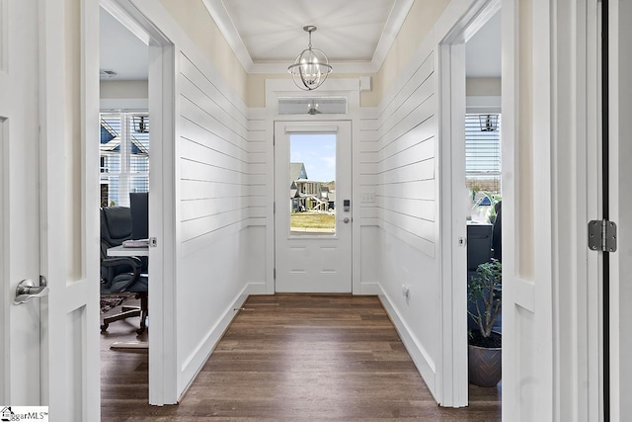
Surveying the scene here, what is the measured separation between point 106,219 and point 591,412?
3574 millimetres

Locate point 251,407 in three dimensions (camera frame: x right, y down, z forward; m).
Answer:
(-0.35, 1.05, 2.20)

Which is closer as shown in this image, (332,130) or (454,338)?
(454,338)

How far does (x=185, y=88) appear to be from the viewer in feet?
7.79

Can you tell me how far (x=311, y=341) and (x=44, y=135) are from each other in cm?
245

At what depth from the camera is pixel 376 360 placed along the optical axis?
2818 mm

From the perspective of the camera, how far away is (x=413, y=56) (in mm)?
2791

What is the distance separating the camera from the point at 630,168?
110cm

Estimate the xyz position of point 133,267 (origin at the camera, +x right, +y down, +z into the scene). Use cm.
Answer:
(-135, 42, 306)

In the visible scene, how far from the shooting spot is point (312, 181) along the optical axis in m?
4.64

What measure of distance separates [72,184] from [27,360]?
1.77ft

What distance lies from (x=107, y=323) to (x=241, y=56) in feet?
8.88

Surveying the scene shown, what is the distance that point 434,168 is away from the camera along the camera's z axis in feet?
7.50

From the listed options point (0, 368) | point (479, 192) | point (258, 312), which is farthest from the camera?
point (479, 192)

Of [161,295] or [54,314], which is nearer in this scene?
[54,314]

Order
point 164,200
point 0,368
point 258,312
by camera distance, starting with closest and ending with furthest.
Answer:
point 0,368, point 164,200, point 258,312

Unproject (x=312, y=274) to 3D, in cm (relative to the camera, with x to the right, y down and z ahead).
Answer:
(-4, 71, 465)

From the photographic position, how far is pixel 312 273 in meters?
4.65

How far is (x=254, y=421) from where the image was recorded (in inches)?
81.1

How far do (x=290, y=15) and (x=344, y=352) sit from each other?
262 cm

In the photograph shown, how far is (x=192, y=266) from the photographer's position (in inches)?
99.4

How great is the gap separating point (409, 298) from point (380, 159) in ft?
5.66

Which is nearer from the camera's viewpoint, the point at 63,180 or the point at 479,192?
the point at 63,180
